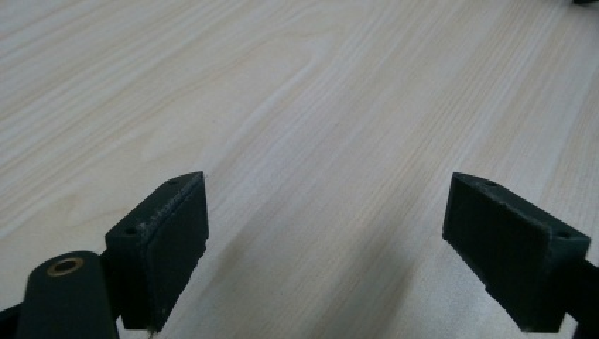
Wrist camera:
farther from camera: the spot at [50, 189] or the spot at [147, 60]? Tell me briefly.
I think the spot at [147, 60].
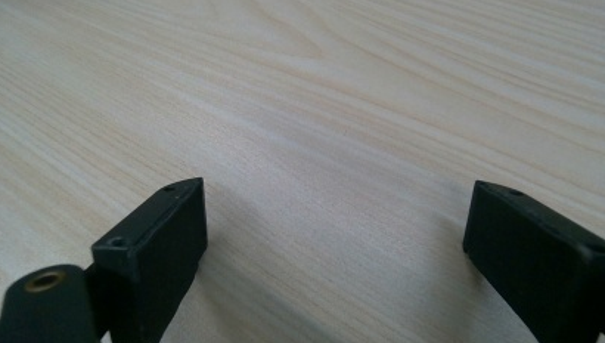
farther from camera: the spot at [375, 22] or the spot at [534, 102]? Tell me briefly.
I think the spot at [375, 22].
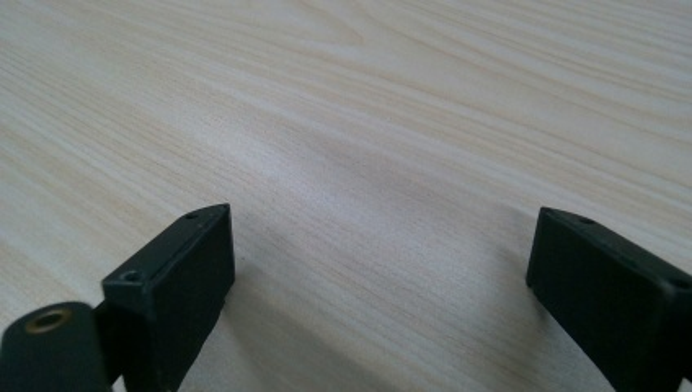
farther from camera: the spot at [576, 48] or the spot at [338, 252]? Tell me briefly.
I think the spot at [576, 48].
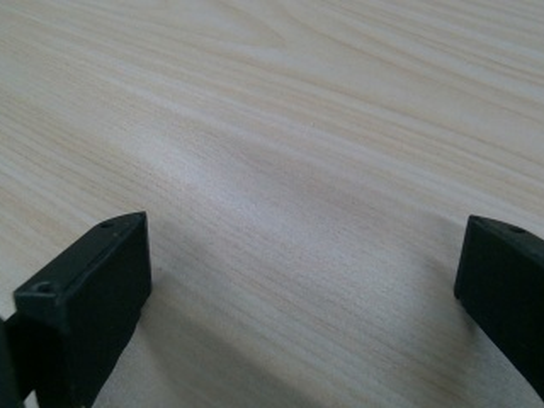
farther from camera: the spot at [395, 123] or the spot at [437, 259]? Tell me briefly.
I think the spot at [395, 123].
